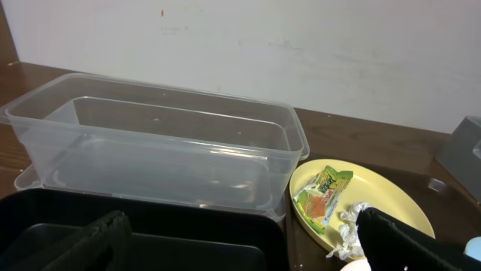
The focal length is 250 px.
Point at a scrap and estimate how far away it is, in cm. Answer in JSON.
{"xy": [349, 229], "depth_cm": 29.3}
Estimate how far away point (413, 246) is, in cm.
6.4
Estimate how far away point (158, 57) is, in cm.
56.3
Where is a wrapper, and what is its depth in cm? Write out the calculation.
Position in the image: (323, 196)
Opposite edges: (304, 186), (337, 203)
Span in the image = √((337 − 304)² + (203 − 186)²) = 37 px
Real span ≈ 4.8 cm
Depth = focal length × real span / span in the image = 250 × 4.8 / 37 = 32.4 cm
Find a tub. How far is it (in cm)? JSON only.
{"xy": [158, 143], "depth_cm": 24.6}
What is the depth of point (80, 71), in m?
0.588
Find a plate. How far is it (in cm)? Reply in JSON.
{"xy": [391, 196], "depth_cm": 35.8}
